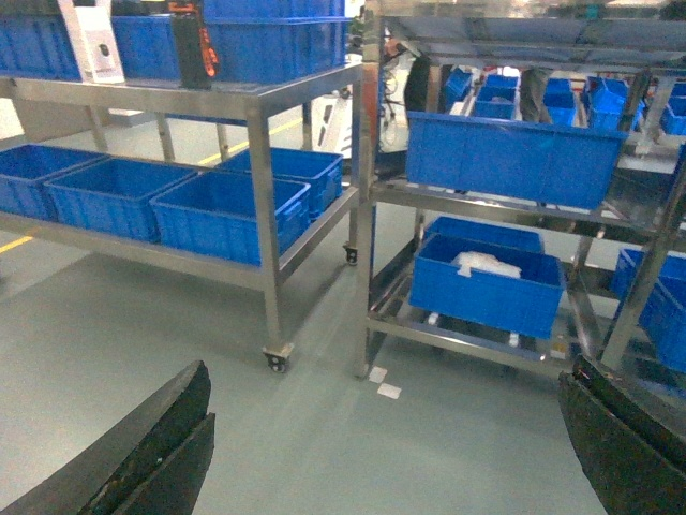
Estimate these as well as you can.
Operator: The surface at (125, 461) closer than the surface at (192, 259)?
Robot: yes
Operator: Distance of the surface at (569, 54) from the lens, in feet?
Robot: roughly 3.7 feet
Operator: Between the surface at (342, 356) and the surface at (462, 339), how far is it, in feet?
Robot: roughly 1.6 feet
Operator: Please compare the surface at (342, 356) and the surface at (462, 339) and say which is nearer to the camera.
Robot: the surface at (462, 339)
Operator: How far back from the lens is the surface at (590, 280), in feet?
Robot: roughly 5.6 feet
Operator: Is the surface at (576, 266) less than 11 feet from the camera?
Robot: yes
